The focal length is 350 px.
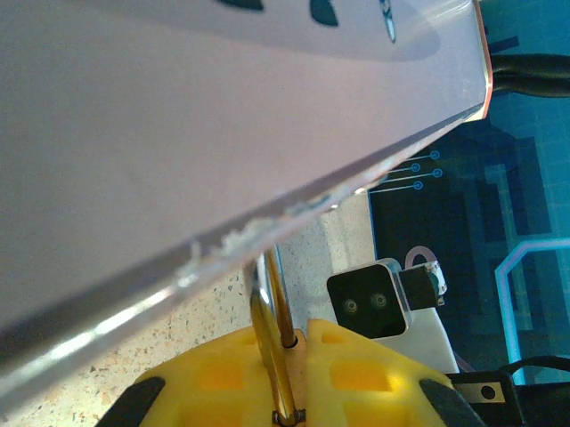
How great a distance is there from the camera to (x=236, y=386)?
0.197 ft

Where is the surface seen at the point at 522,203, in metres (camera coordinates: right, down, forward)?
(0.424, -0.017, 0.612)

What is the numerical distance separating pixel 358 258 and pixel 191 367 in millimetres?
470

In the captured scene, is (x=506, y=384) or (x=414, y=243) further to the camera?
(x=414, y=243)

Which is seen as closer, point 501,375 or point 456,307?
point 501,375

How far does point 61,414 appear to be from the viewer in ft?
0.362

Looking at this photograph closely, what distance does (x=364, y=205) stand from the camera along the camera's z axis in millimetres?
613

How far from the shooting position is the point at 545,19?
0.623 m

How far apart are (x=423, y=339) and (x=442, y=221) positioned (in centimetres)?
52.4

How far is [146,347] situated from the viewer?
0.475 ft

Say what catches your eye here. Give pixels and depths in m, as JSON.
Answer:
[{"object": "shackle", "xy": [270, 306], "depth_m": 0.076}]

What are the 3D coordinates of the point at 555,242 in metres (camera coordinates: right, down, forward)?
(0.464, 0.050, 0.589)

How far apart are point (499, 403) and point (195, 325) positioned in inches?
5.92

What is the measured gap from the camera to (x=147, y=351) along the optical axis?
145mm

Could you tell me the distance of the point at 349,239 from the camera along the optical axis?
0.483 m

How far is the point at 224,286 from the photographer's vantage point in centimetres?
20.1

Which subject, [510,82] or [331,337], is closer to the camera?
[331,337]

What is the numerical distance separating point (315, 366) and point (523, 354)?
698mm
